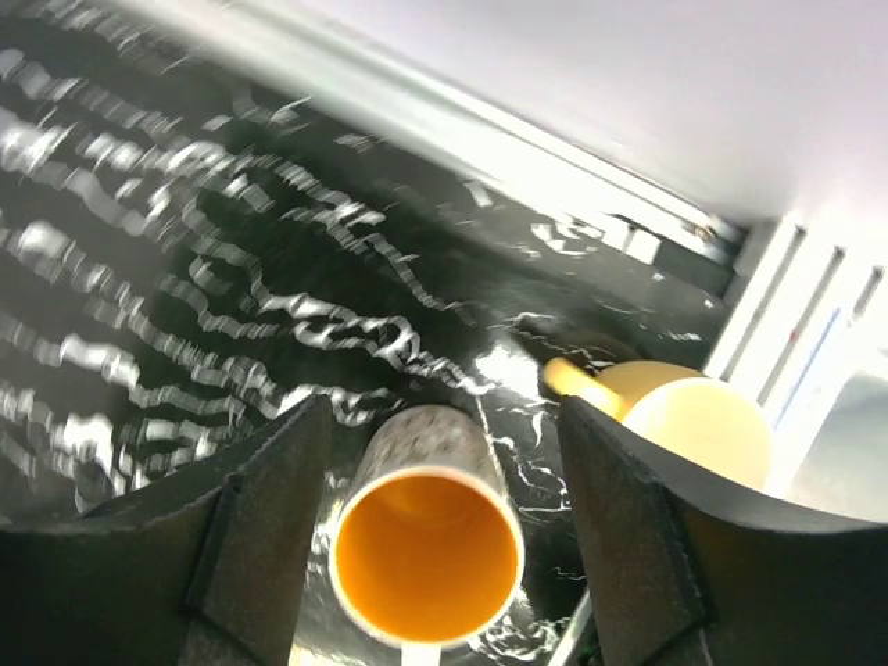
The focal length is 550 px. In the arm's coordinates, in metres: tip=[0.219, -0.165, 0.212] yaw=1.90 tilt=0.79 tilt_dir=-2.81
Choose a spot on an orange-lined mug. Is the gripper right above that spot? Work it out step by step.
Orange-lined mug: pixel (429, 557)
Going straight down, the gripper lands at: (449, 344)
Gap right in the image ≈ -0.012 m
Gap up in the image ≈ -0.118 m
Image right, in the arm's axes = (cos(yaw), sin(yaw)) = (cos(1.90), sin(1.90)) = (-0.323, 0.946)
Image up, in the arm's axes = (-sin(yaw), cos(yaw)) = (-0.946, -0.323)
Move = gap right × image right + gap up × image up = -0.012 × (-0.323, 0.946) + (-0.118) × (-0.946, -0.323) = (0.116, 0.027) m
New position = tip + move = (0.219, -0.165) + (0.116, 0.027) = (0.335, -0.138) m
Length of the move = √(0.116² + 0.027²) = 0.119 m
Lined up (within 0.02 m)? 0.119 ≥ 0.02, so no
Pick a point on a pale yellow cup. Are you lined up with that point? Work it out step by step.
Pale yellow cup: pixel (694, 423)
Going straight down, the gripper lands at: (449, 344)
Gap right in the image ≈ 0.122 m
Gap up in the image ≈ -0.033 m
Image right, in the arm's axes = (cos(yaw), sin(yaw)) = (cos(1.90), sin(1.90)) = (-0.323, 0.946)
Image up, in the arm's axes = (-sin(yaw), cos(yaw)) = (-0.946, -0.323)
Move = gap right × image right + gap up × image up = 0.122 × (-0.323, 0.946) + (-0.033) × (-0.946, -0.323) = (-0.008, 0.126) m
New position = tip + move = (0.219, -0.165) + (-0.008, 0.126) = (0.211, -0.039) m
Length of the move = √((-0.008)² + 0.126²) = 0.126 m
Lined up (within 0.02 m)? 0.126 ≥ 0.02, so no
